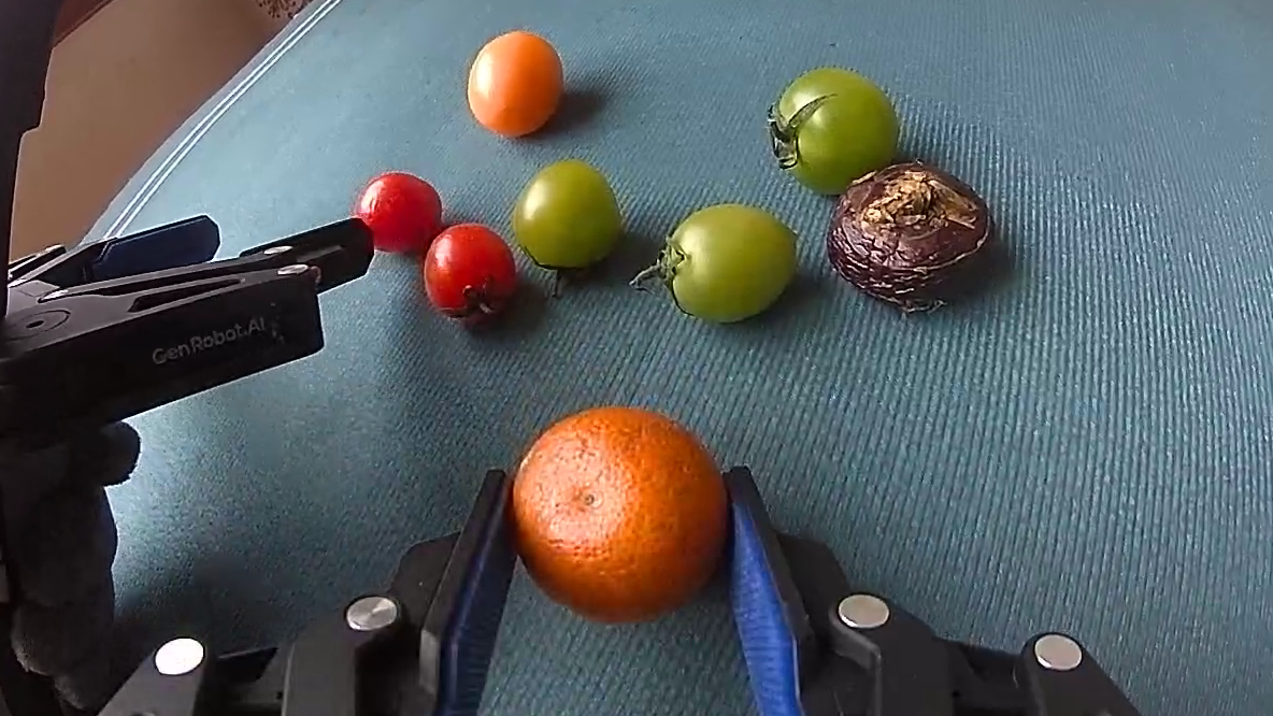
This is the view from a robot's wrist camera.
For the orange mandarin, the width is 36 mm.
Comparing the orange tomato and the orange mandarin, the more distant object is the orange tomato.
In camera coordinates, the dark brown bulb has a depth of 137 mm.
